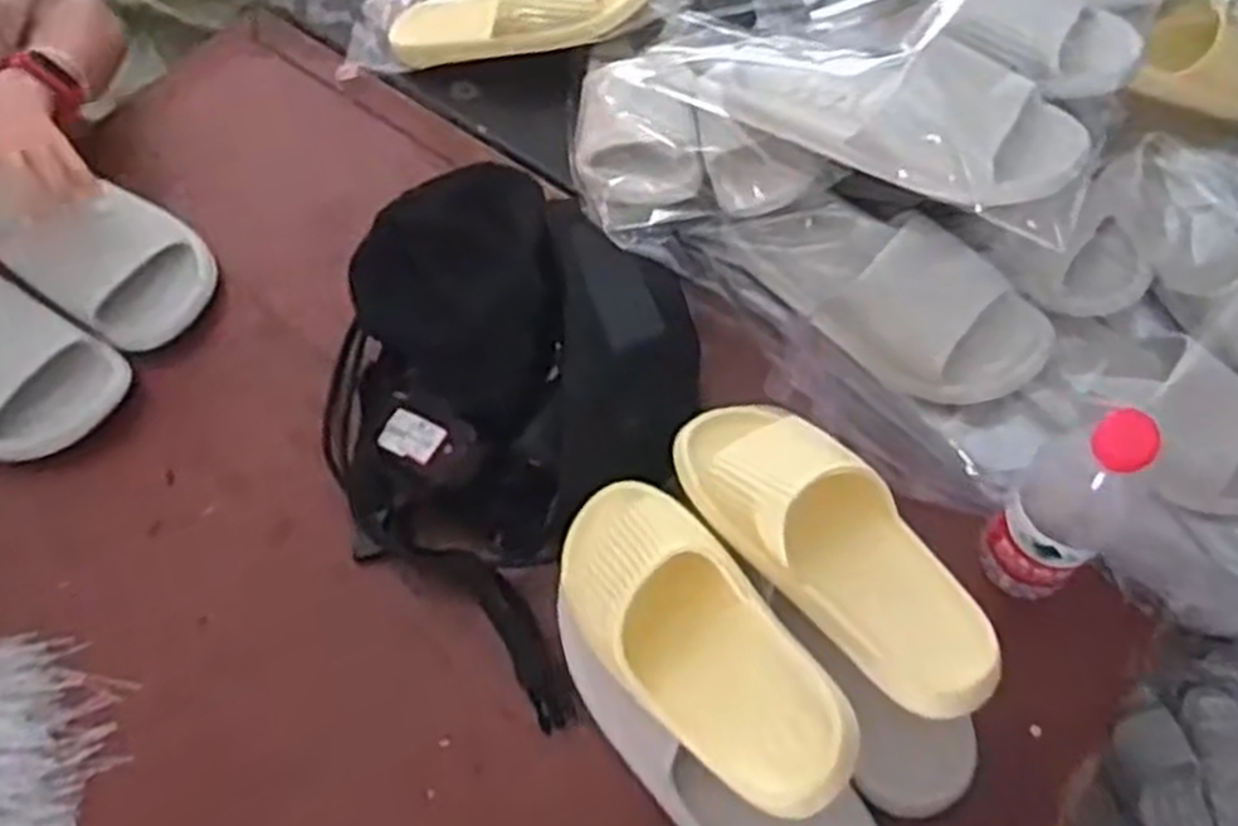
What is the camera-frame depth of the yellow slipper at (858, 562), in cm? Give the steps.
Edge pixels: (699, 414), (993, 694)
Physical size across the line of sight ≈ 25.4 cm
Apparent size = √((993 − 699)² + (694 − 414)²) = 406 px
Focal length ≈ 990 px
Depth = focal length × physical size ÷ apparent size = 990 × 25.4 ÷ 406 = 61.9 cm
